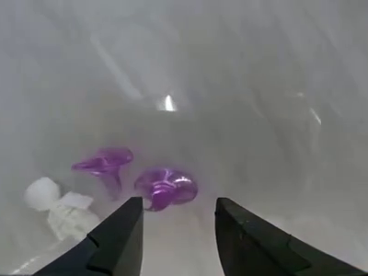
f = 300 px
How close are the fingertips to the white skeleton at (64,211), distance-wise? 50 millimeters
